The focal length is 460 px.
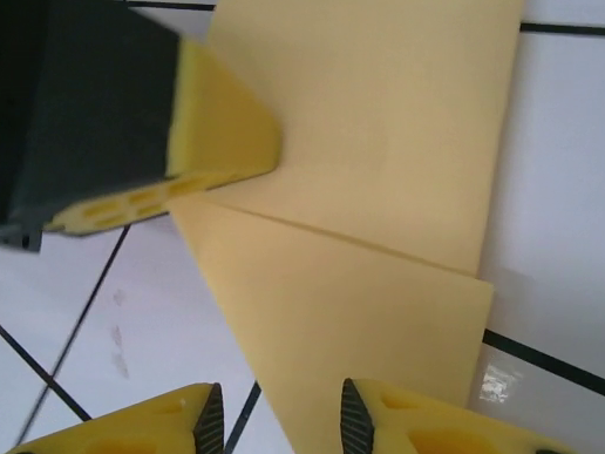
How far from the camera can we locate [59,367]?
0.21 meters

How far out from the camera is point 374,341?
0.458ft

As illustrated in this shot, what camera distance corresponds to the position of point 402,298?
0.458 ft

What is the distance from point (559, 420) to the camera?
0.12m

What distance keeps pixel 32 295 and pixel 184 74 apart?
18.2 cm

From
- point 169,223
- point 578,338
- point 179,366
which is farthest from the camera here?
point 169,223

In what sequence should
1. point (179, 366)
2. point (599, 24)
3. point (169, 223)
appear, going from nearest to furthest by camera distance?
point (599, 24), point (179, 366), point (169, 223)

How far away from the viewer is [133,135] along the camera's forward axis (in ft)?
0.34

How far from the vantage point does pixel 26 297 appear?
23.4 centimetres

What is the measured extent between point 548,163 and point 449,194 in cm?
2.9

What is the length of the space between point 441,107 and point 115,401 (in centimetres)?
16.9

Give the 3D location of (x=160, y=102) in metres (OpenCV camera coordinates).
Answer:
(-0.033, -0.029, 0.107)

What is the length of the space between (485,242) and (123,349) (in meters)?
0.15

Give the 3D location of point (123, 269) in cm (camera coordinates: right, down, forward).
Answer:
(-8.2, 1.9, 20.8)

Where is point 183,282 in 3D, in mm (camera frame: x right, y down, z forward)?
(-50, 23, 190)

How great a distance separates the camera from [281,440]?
15.0 centimetres

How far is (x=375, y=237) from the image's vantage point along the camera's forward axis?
15.2 centimetres

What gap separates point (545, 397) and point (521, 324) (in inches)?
0.76

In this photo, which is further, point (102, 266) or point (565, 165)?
point (102, 266)

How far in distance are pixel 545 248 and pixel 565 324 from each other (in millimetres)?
22

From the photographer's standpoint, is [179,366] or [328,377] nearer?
[328,377]

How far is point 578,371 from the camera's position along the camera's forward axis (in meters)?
0.12
